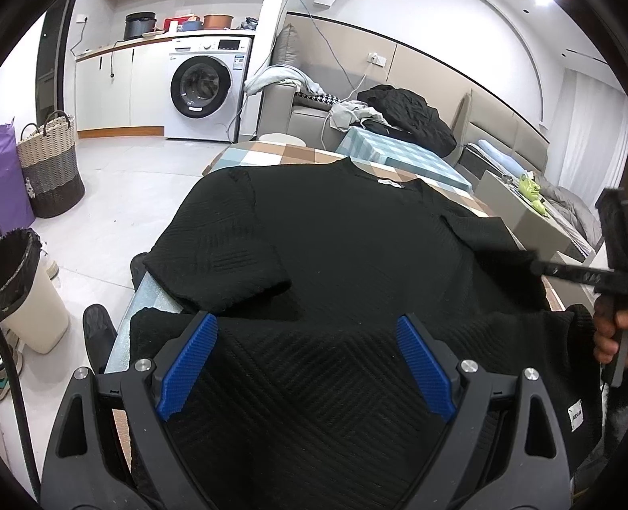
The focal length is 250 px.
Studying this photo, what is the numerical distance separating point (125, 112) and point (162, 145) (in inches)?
28.81

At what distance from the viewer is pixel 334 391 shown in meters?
0.149

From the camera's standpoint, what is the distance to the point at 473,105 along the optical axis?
2.049 meters

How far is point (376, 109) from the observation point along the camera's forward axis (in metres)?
1.558

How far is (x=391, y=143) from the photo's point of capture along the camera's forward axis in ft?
4.403

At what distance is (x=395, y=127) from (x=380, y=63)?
98.1cm

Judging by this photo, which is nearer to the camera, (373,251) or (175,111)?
(373,251)

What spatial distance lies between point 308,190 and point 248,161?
0.475 ft

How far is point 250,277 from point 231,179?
0.697 ft

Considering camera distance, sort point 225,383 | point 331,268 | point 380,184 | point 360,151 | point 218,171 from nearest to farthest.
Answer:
point 225,383 → point 331,268 → point 218,171 → point 380,184 → point 360,151

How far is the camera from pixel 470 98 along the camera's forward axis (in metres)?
2.007

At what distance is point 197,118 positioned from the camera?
1.616 m

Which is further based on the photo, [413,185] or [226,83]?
[226,83]

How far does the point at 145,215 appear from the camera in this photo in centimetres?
102.5

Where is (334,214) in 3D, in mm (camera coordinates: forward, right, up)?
(359, 29, 59)

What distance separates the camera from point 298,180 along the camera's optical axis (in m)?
0.412

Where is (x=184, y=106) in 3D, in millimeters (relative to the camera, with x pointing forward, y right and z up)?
(1551, -1050, 1211)

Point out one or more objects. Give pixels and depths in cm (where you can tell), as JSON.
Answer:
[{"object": "washing machine", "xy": [205, 95], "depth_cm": 158.4}, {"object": "black liner", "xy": [21, 291]}, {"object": "woven basket", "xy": [49, 171]}, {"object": "checked table", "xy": [281, 153], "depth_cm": 50.7}]
